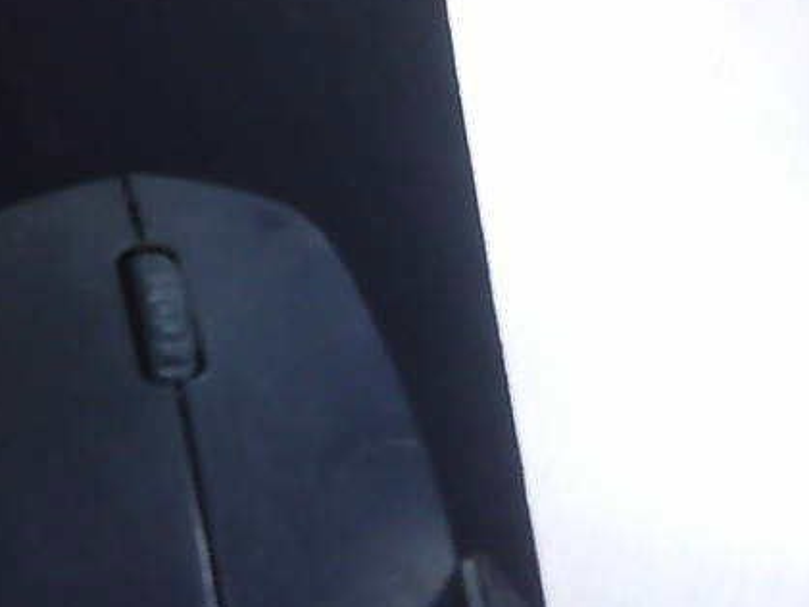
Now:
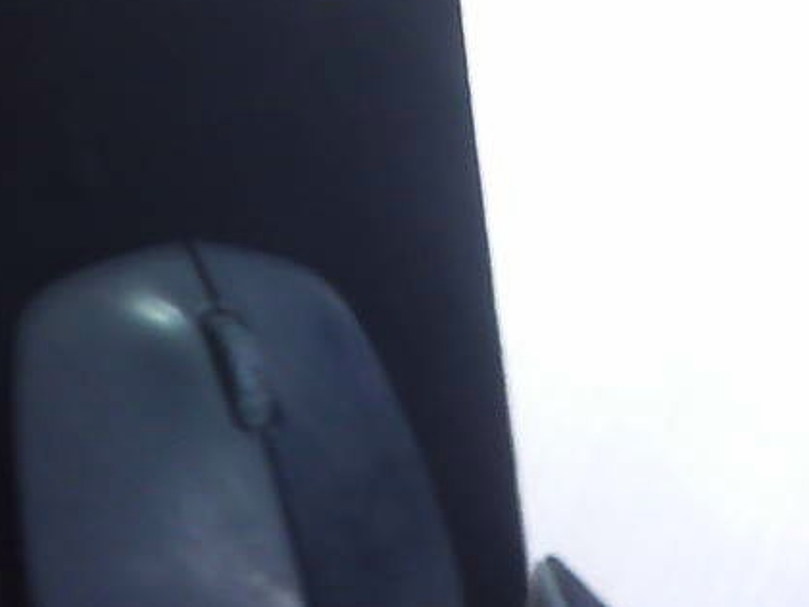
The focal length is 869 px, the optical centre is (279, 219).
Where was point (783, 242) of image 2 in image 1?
[791, 233]
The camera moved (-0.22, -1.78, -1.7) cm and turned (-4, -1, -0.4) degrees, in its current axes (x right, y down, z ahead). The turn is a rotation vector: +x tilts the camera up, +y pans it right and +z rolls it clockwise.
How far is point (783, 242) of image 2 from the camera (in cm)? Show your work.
Same point in image 1: (791, 233)
Lens distortion: small
Without the rotation = (791, 233) rotated by (4, 1, 0.4) degrees = (812, 176)
Parallax in y = 176 − 242 = -66 px
Pixels from centre = 176 − 219 = -43 px
Depth = (focal length × move down − pixels from centre × move ahead) ÷ parallax = (869 × (-1.78) − (-43) × (-1.7)) ÷ (-66) = (-1546.82 − 73.1) ÷ (-66) = -1619.92 ÷ (-66) = 24.5 cm
